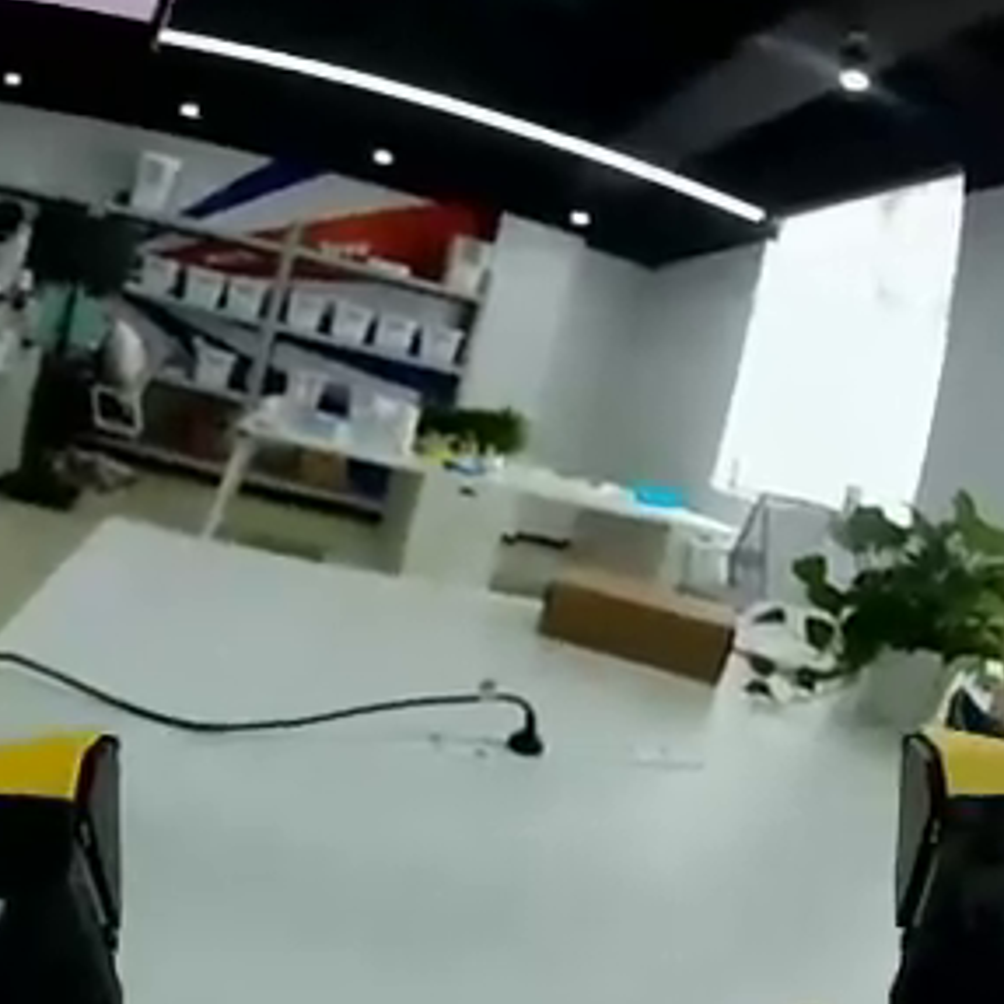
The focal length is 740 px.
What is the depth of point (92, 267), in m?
4.472
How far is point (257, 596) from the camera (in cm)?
96.4
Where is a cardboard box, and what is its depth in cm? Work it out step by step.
Location: (627, 620)
Edge pixels: (546, 595), (728, 646)
Span in pixels = √((728 − 546)² + (646 − 595)²) = 189 px
Physical span ≈ 30.1 cm
Distance = focal length × physical span ÷ span in pixels = 740 × 30.1 ÷ 189 = 117.9 cm
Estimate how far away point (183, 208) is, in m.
6.104
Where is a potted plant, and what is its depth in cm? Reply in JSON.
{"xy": [939, 603], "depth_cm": 100.0}
